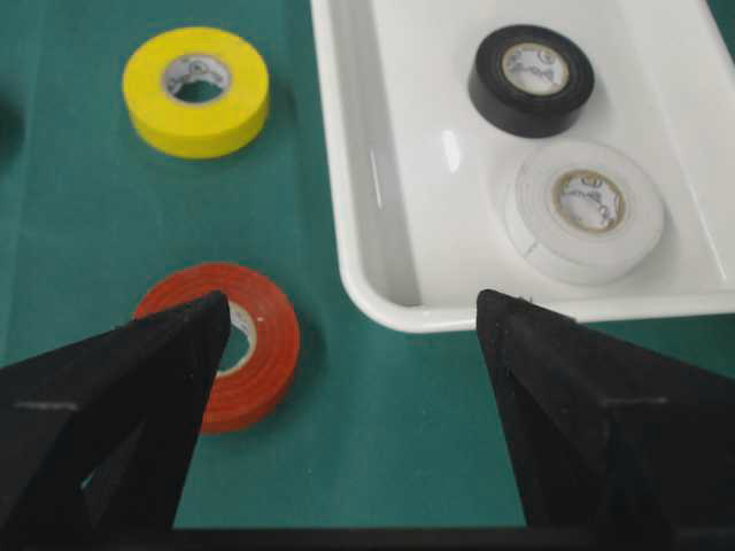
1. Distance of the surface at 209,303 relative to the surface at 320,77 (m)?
0.248 meters.
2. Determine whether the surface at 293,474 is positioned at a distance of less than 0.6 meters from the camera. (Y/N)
Y.
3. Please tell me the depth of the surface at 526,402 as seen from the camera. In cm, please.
13.0 centimeters.
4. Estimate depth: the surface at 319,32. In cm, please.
37.6 centimeters.
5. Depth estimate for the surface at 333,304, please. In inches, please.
14.1 inches.
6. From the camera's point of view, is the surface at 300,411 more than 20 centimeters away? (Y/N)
Y.
